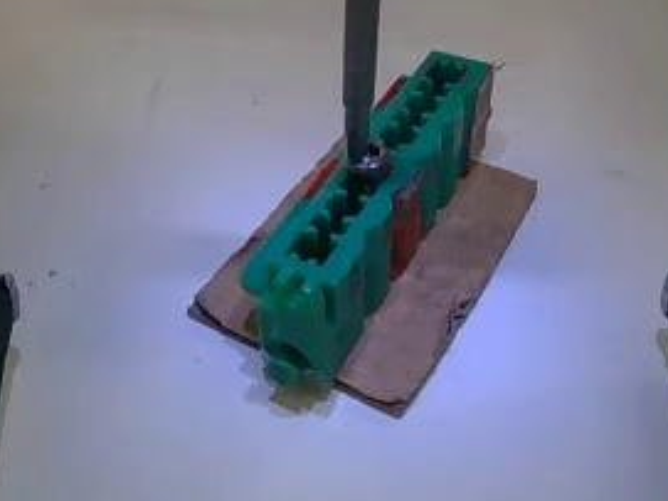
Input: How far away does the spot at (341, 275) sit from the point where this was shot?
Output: It's roughly 0.102 m from the lens.
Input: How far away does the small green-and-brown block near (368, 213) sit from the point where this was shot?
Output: It's roughly 0.108 m from the lens.
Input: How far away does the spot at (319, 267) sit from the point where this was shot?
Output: It's roughly 0.102 m from the lens.
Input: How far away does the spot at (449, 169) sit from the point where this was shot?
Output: It's roughly 0.123 m from the lens.
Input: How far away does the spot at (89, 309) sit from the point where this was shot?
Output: It's roughly 0.115 m from the lens.
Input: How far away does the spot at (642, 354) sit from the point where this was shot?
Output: It's roughly 0.112 m from the lens.
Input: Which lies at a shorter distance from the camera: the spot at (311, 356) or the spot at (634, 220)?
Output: That's the spot at (311, 356).
